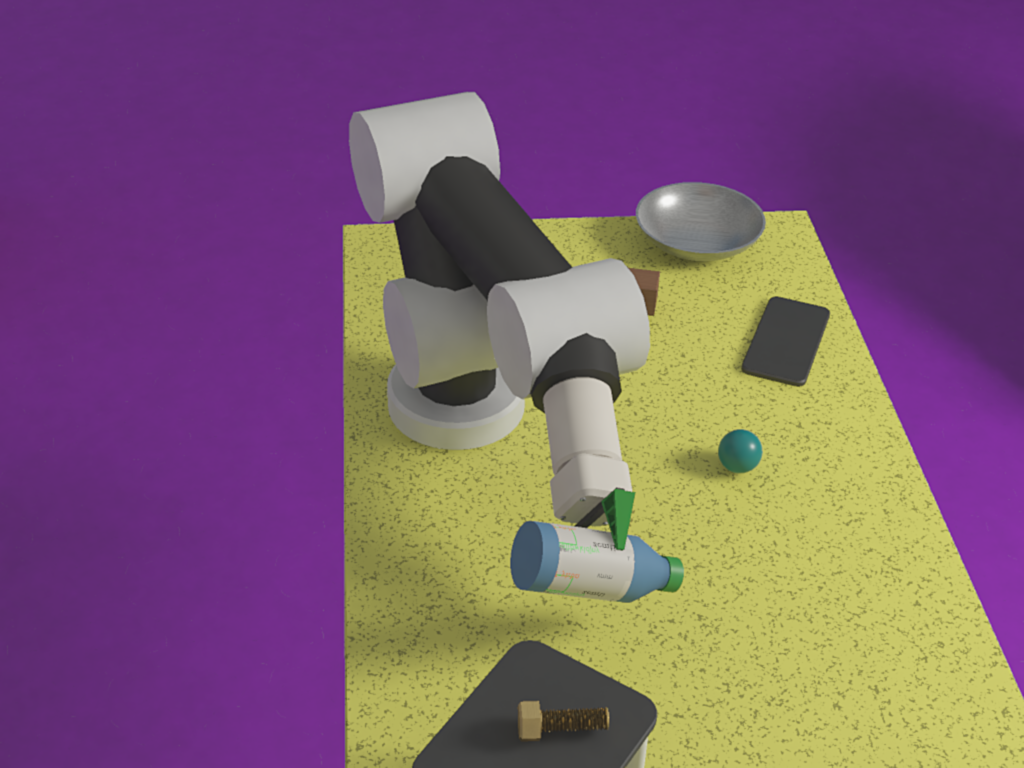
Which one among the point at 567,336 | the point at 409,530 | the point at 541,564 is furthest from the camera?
the point at 409,530

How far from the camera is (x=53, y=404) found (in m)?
2.751

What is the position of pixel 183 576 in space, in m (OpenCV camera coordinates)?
(-0.535, 0.313, 2.425)

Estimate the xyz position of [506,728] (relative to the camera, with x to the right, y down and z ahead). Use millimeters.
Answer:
(-4, 240, 1038)

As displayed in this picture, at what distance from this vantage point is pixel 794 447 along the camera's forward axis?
1.471 metres

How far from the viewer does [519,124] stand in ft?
11.780

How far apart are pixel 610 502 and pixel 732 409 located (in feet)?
1.116

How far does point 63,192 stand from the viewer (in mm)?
3312

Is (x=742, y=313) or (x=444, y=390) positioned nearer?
(x=444, y=390)

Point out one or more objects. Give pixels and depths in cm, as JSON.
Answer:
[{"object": "bowl", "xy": [700, 221], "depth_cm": 177.6}, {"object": "phone", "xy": [786, 341], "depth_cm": 159.1}]

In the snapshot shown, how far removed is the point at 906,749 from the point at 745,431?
35.2 cm

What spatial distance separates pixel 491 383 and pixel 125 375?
60.29 inches

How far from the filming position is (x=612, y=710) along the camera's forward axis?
3.451 ft

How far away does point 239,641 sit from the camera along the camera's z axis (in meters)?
2.321

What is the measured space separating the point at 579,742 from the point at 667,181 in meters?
2.496

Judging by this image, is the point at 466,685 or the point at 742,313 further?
the point at 742,313

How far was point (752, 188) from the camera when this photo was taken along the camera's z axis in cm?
338.7

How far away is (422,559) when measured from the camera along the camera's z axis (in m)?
1.342
